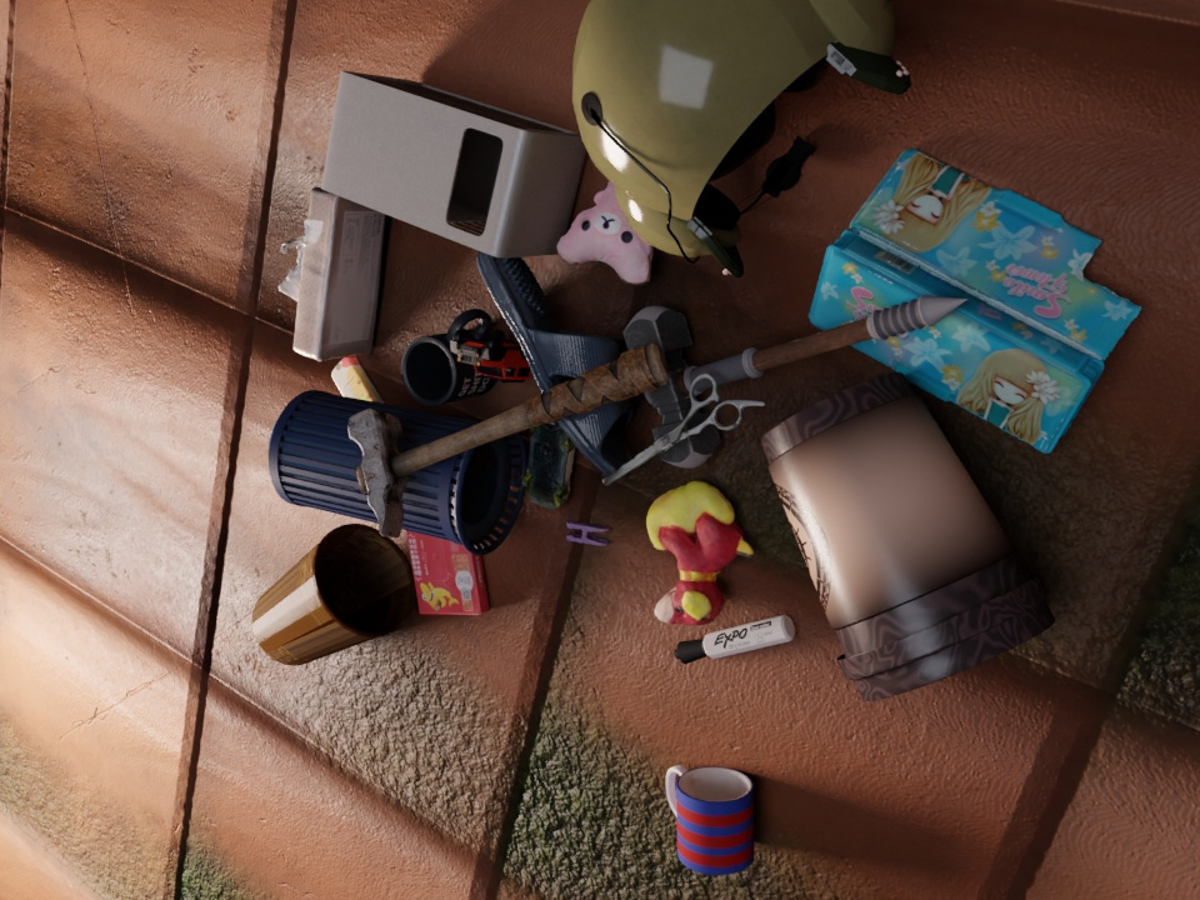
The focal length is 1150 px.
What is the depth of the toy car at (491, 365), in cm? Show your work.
Edge pixels: (448, 342), (530, 378)
Physical span ≈ 8.9 cm
Apparent span = √((530 - 448)² + (378 - 342)²) = 90 px
Depth = focal length · physical span / apparent span = 1150 · 8.9 / 90 = 113.7 cm
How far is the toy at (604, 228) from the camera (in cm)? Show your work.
Edge pixels: (594, 195), (649, 280)
Physical span ≈ 9.4 cm
Apparent span = √((649 - 594)² + (280 - 195)²) = 101 px
Depth = focal length · physical span / apparent span = 1150 · 9.4 / 101 = 107.0 cm
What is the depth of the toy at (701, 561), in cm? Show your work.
Edge pixels: (699, 480), (699, 624)
Physical span ≈ 13.7 cm
Apparent span = 624 - 480 = 144 px
Depth = focal length · physical span / apparent span = 1150 · 13.7 / 144 = 109.4 cm
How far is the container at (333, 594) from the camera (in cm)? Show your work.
Edge pixels: (273, 660), (397, 544)
Physical span ≈ 19.5 cm
Apparent span = √((397 - 273)² + (660 - 544)²) = 170 px
Depth = focal length · physical span / apparent span = 1150 · 19.5 / 170 = 131.9 cm
